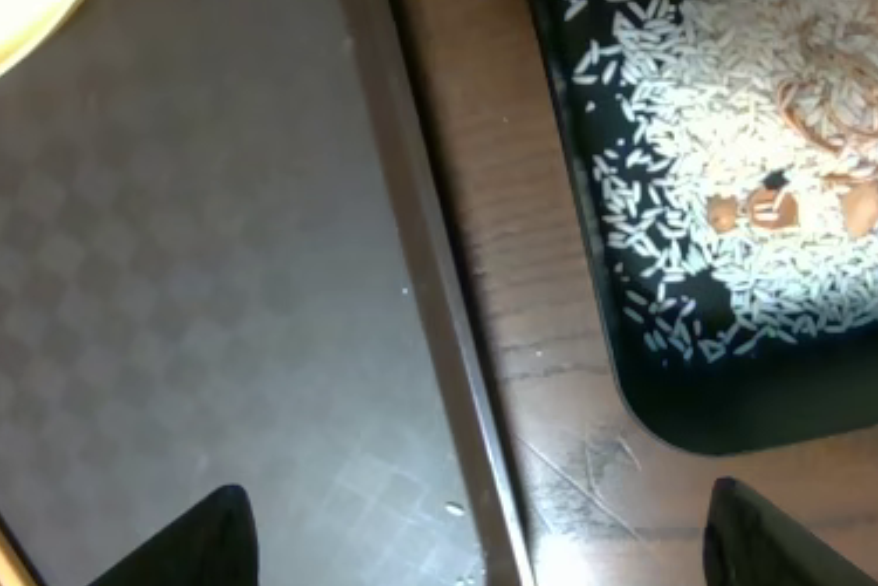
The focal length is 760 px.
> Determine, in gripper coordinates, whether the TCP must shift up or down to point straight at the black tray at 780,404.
down
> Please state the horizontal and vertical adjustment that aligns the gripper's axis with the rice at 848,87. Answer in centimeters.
right: 10.1, up: 3.2
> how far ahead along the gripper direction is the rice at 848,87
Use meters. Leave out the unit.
0.133
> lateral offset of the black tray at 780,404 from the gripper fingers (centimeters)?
right: 8.4
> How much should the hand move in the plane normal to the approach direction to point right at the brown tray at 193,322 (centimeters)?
left: 8.3, down: 3.7
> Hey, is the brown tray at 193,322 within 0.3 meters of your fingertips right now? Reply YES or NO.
YES
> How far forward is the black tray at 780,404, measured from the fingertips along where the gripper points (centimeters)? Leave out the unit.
9.9
